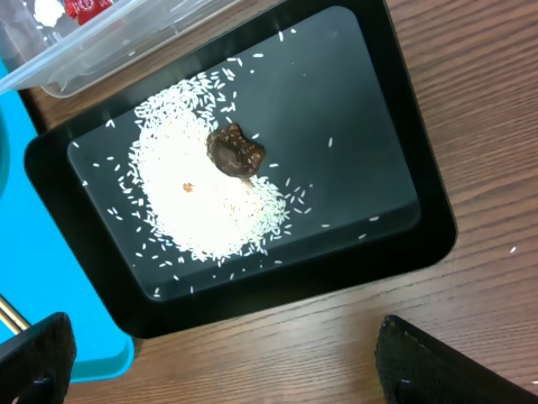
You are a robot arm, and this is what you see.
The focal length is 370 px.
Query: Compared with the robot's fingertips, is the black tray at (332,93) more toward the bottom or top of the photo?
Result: Top.
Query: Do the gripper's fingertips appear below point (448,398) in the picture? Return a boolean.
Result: False.
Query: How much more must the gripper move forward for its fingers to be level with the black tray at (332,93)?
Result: Around 18.7 centimetres.
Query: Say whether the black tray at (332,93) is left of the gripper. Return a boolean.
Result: False
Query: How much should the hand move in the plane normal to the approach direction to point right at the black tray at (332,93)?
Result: Right: 7.4 centimetres, up: 3.4 centimetres.
